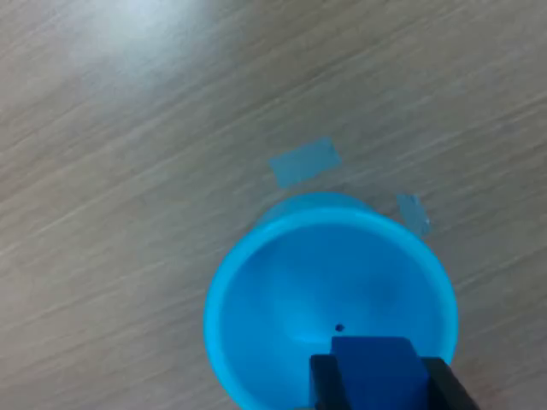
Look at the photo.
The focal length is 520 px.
Operator: Of the two, the open blue cup at [282, 291] and the dark-blue cube at [376, 366], which one is farther back?
Robot: the open blue cup
Operator: Depth estimate for the surface at [481, 350], please.
Robot: 285 millimeters
Operator: The surface at [482, 393] is less than 200 millimeters from camera, true?
Robot: no
Operator: dist the open blue cup at [282, 291] to the dark-blue cube at [376, 366]?
Robot: 121 millimeters
Operator: what's the real distance the surface at [370, 84] to the surface at [378, 245]
Robot: 79 millimeters
Operator: Depth check: is the surface at [370, 84] in front of the surface at [420, 368] from the camera's point of view?
Robot: no
Operator: If I drew a straight line from the surface at [210, 178] to the surface at [482, 393], how long would it be?
Robot: 190 millimeters
